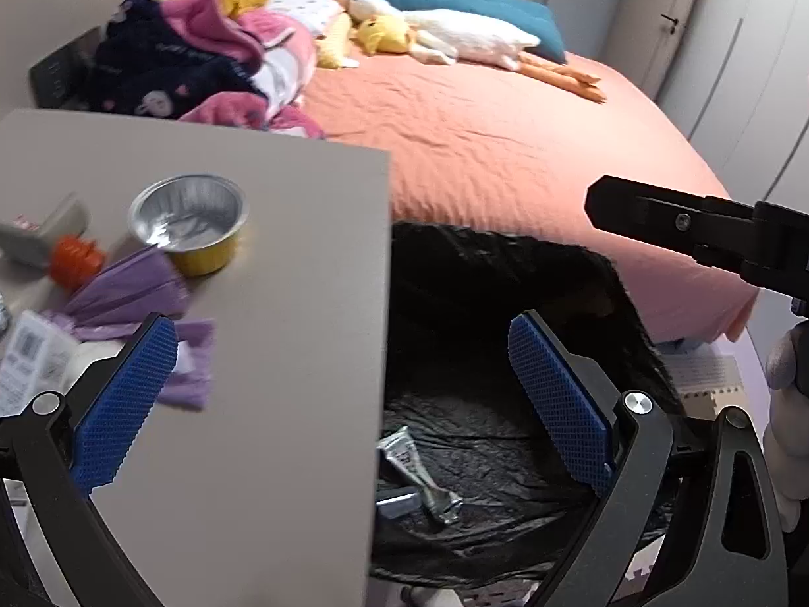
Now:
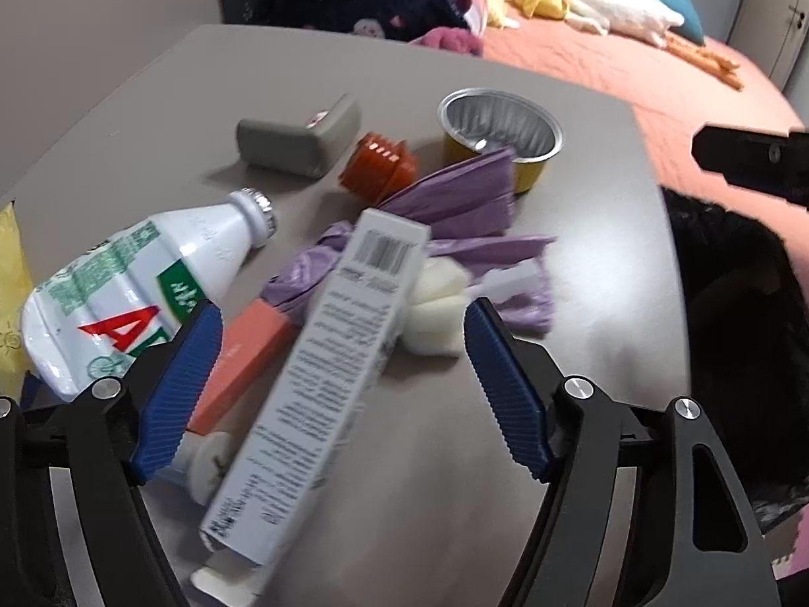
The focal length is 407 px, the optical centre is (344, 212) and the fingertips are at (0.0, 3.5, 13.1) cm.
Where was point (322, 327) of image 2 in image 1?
out of view
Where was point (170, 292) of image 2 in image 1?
out of view
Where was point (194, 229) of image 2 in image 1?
out of view
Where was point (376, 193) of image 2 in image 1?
[74, 284]
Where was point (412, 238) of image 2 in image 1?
[43, 334]
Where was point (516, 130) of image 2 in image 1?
[222, 208]
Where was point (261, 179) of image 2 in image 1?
[17, 270]
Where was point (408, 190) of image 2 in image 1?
[88, 284]
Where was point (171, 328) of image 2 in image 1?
out of view
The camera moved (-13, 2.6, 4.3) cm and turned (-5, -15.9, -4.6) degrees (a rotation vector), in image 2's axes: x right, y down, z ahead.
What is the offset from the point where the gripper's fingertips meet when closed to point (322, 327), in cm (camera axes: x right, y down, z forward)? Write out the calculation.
Same point in image 1: out of view, so can't triangulate
Depth ≈ 13.9 cm
Right of the camera ≈ -0.8 cm
Down from the camera ≈ 4.1 cm
From the fingertips = (right, down, depth) - fingertips = (-0.8, 4.1, 13.9) - (0.0, 3.5, 13.1) = (-0.8, 0.6, 0.8) cm
Between the fingers? maybe
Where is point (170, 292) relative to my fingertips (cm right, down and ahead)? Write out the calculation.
Same point in image 1: out of view, so can't triangulate
Depth ≈ 16.6 cm
Right of the camera ≈ -7.7 cm
Down from the camera ≈ 3.5 cm
From the fingertips = (right, down, depth) - fingertips = (-7.7, 3.5, 16.6) - (0.0, 3.5, 13.1) = (-7.7, 0.0, 3.5) cm
Between the fingers? no
